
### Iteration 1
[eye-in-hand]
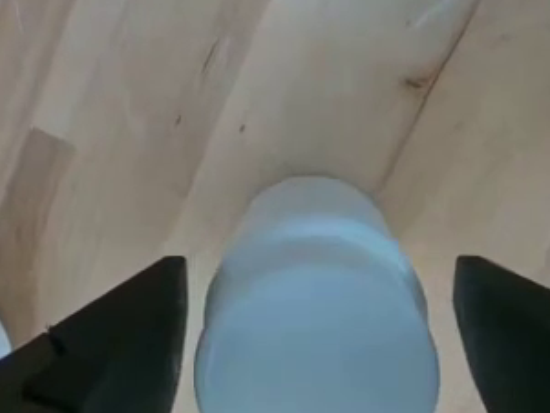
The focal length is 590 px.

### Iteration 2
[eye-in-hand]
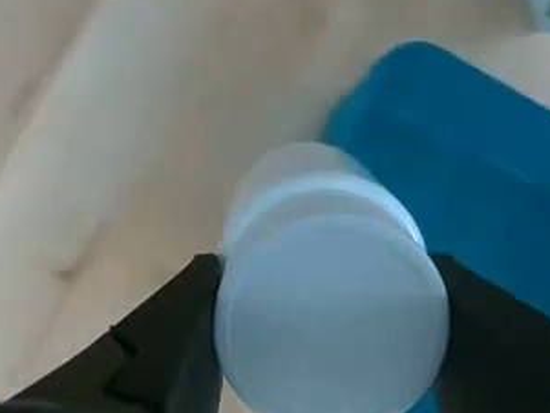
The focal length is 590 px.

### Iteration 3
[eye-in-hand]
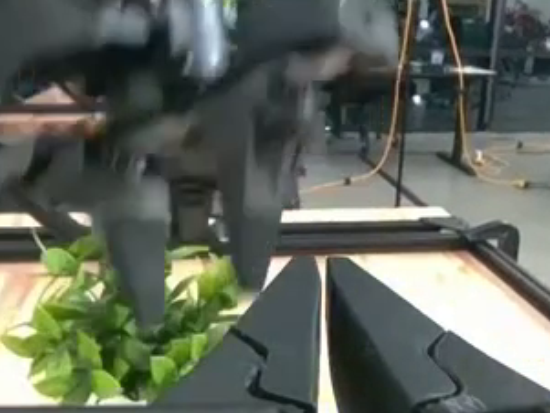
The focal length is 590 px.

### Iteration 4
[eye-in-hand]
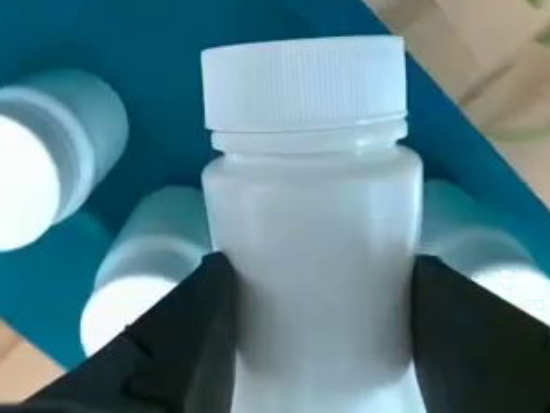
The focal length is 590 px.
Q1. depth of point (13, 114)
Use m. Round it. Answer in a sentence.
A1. Point (13, 114) sits 0.14 m from the camera.

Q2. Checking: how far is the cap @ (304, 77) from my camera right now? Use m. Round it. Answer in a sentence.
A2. The cap @ (304, 77) lies at roughly 0.09 m from the camera.

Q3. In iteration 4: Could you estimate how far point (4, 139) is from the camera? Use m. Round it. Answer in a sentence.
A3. Point (4, 139) sits 0.14 m from the camera.

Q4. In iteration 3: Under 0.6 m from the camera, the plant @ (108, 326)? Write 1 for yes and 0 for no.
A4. 1

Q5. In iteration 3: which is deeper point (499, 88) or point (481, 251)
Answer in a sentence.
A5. Depth comparison of point (499, 88) and point (481, 251): the farther is point (499, 88).

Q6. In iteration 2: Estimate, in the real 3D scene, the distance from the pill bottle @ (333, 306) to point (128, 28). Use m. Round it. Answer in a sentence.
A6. Taking depth into account, the pill bottle @ (333, 306) and point (128, 28) are 0.20 m apart.

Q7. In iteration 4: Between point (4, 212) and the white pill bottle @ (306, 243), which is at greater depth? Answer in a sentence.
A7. Measured from the camera, the farther of point (4, 212) and the white pill bottle @ (306, 243) is point (4, 212).

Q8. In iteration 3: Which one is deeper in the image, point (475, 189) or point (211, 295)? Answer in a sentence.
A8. In terms of distance to the camera, between point (211, 295) and point (475, 189) the larger belongs to point (475, 189).

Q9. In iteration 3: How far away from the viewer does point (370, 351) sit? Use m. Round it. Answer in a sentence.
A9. From the lens, point (370, 351) is about 0.08 m away.

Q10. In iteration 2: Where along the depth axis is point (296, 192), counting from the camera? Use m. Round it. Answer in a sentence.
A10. Seen from the camera, point (296, 192) lies at a depth of 0.09 m.

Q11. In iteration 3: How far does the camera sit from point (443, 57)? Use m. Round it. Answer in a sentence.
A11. The distance between the lens and point (443, 57) is 4.65 m.

